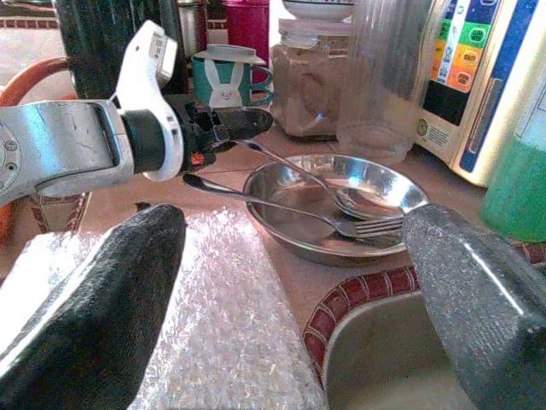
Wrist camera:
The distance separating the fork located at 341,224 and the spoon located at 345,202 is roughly thirty millimetres.
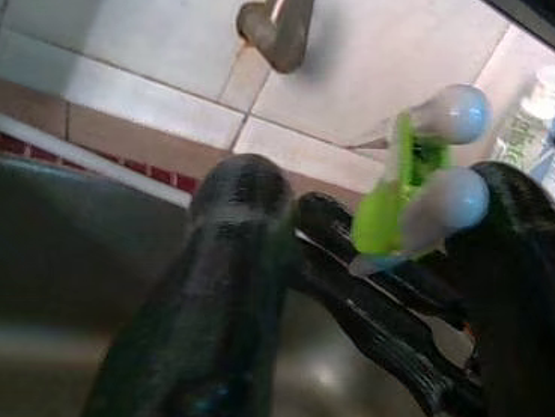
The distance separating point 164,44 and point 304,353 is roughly two hundred eighty-one millimetres.
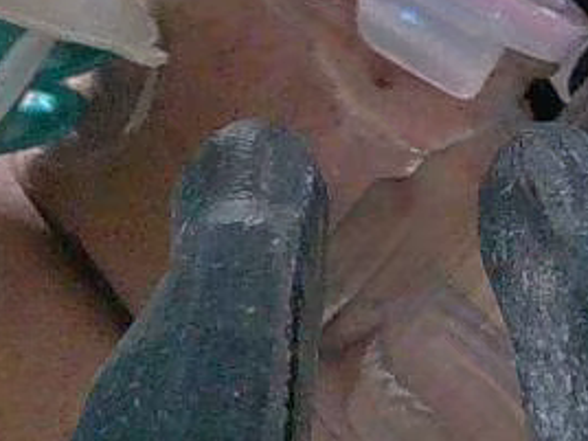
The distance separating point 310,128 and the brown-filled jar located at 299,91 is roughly ten millimetres.
